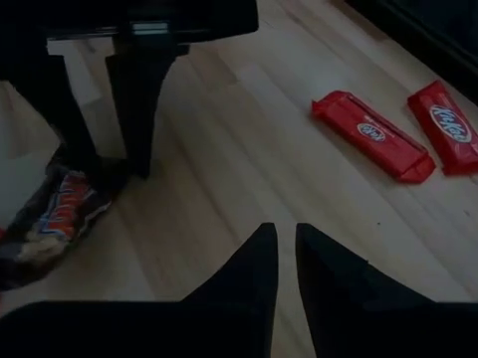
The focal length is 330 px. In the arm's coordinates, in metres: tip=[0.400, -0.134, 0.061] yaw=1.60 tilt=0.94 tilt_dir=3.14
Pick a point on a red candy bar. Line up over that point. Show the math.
Red candy bar: at (466, 157)
Where the gripper would land: (271, 291)
Offset right in the picture ≈ 0.132 m
Offset up in the picture ≈ 0.088 m
Picture right, in the arm's axes = (cos(yaw), sin(yaw)) = (cos(1.60), sin(1.60)) = (-0.029, 1.000)
Picture up, in the arm's axes = (-sin(yaw), cos(yaw)) = (-1.000, -0.029)
Move = offset right · picture right + offset up · picture up = 0.132 · (-0.029, 1.000) + 0.088 · (-1.000, -0.029) = (-0.092, 0.129) m
Goal = tip + move = (0.400, -0.134) + (-0.092, 0.129) = (0.308, -0.005) m
Distance to move = √((-0.092)² + 0.129²) = 0.158 m
Lined up already (within 0.02 m)? 0.158 ≥ 0.02, so no
